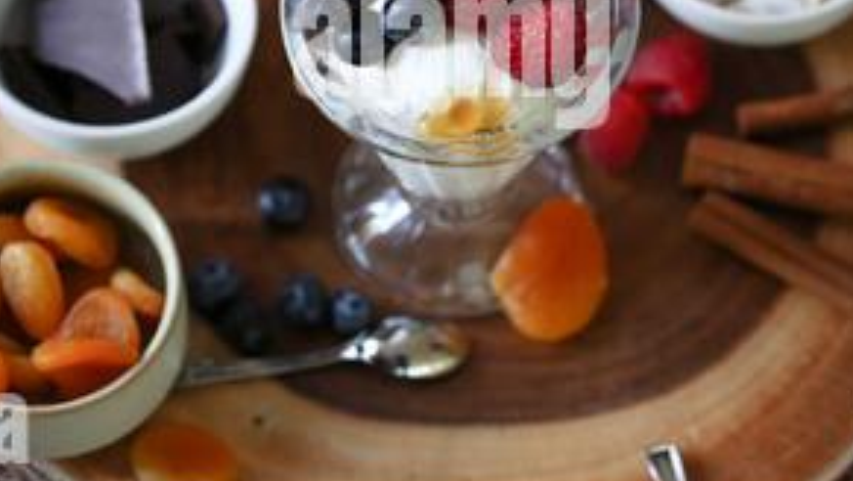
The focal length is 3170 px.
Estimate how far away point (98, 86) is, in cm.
90.2
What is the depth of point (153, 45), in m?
0.905
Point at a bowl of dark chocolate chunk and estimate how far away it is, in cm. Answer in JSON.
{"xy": [109, 21], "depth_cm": 91.0}
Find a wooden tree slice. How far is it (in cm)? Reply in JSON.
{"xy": [511, 391], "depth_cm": 89.4}
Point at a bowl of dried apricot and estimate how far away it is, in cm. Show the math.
Position in the image: (42, 309)
Edges: (1, 168), (83, 453)
Span in pixels = √((83 − 1)² + (453 − 168)²) = 297 px
Real span ≈ 8.1 cm
Distance = focal length × real span / span in pixels = 3170 × 8.1 / 297 = 86.5 cm
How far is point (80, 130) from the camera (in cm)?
88.3
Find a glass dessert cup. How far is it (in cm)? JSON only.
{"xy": [452, 101], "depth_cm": 81.5}
